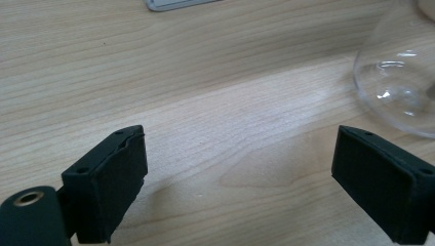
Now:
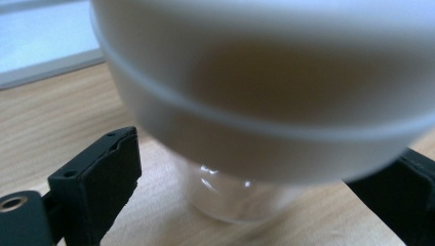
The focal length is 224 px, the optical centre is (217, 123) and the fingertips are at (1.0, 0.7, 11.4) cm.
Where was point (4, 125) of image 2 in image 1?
[160, 44]
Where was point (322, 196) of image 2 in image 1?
out of view
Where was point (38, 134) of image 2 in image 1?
[196, 52]
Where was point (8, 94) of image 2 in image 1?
[166, 16]
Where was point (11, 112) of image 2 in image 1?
[168, 32]
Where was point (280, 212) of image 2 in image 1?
out of view
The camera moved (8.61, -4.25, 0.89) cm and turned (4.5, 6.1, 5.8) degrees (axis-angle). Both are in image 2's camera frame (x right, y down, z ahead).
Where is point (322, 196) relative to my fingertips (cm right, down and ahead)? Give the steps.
In image 1: out of view, so can't triangulate
Depth ~ 12.9 cm
Right of the camera = (x - centre x) * depth / focal length = (322 - 217) * 12.9 / 224 = 6.0 cm
Down from the camera = (y - centre y) * depth / focal length = (196 - 123) * 12.9 / 224 = 4.2 cm
Offset = (right, down, depth) - fingertips = (6.0, 4.2, 12.9) - (1.0, 0.7, 11.4) = (5.0, 3.5, 1.5) cm
Would closing now pinch that exact spot? no
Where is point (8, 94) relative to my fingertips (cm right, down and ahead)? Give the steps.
In image 1: (166, 16)
Lens distortion: small
Without the rotation = (166, 16) rotated by (-4.5, -6.1, -5.8) degrees = (133, 41)
Parallax in x = 133 - 8 = 125 px
Pixels from centre = 133 - 217 = -84 px
Depth = (focal length * move right - pixels from centre * move ahead) / parallax = (224 * 8.61 - (-84) * 0.89) / 125 = (1928.64 - (-74.76)) / 125 = 2003.4 / 125 = 16.0 cm
Right of the camera ~ -15.1 cm
Down from the camera ~ -2.1 cm
Offset = (right, down, depth) - fingertips = (-15.1, -2.1, 16.0) - (1.0, 0.7, 11.4) = (-16.1, -2.8, 4.6) cm
Would closing now pinch that exact spot? no
